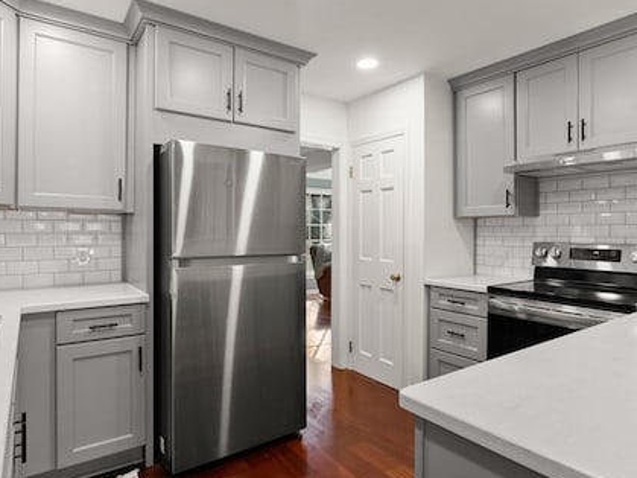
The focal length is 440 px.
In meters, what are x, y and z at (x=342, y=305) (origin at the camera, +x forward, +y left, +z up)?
(3.91, -0.20, -0.58)

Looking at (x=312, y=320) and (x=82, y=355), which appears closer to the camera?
(x=82, y=355)

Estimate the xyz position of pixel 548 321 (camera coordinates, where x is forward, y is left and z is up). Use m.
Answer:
(2.55, -1.28, -0.46)

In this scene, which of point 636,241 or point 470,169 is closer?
point 636,241

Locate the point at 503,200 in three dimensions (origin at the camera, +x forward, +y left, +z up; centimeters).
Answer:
(315, -130, 28)

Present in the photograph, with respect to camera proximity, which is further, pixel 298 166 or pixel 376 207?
pixel 376 207

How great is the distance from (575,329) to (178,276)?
83.1 inches

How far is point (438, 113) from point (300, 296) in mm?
1823

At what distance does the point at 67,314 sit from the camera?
2.03 metres

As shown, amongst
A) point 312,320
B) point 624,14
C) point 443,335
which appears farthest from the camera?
point 312,320

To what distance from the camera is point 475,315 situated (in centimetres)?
296

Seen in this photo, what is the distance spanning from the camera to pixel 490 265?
11.7ft

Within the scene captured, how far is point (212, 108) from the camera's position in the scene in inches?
97.2

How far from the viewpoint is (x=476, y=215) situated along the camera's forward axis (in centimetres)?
332

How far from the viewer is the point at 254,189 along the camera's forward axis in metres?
2.39

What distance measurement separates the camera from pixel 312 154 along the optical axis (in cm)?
624

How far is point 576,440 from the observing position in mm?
716

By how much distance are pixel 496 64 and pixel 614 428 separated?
292 centimetres

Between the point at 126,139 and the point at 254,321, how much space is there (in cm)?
128

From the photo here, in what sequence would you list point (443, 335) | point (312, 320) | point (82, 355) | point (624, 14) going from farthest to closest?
point (312, 320), point (443, 335), point (624, 14), point (82, 355)

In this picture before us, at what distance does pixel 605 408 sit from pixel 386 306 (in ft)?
9.02

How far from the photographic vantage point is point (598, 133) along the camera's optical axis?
8.80 ft

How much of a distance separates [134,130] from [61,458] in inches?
67.4
